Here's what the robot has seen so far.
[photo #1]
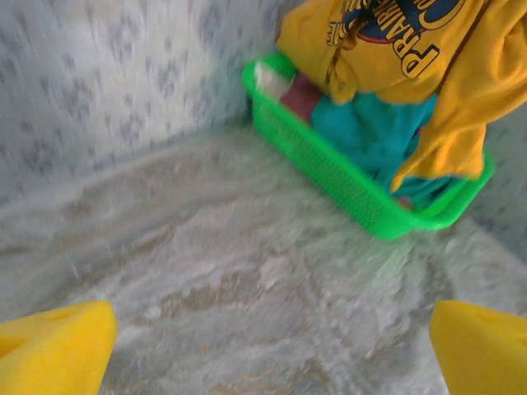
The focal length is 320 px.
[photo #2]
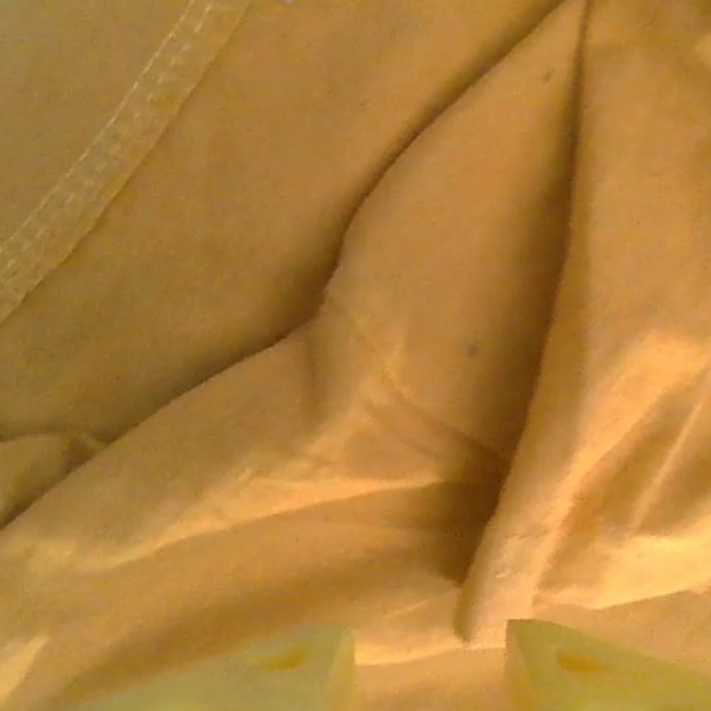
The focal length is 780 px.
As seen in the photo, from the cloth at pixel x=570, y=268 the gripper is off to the left.
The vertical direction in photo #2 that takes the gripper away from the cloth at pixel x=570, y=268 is down.
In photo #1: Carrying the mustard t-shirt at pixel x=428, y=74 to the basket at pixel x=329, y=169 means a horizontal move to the left in the frame.
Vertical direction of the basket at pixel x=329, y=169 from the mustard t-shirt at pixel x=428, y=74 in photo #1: down
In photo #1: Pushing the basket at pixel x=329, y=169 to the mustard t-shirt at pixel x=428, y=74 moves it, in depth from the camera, closer
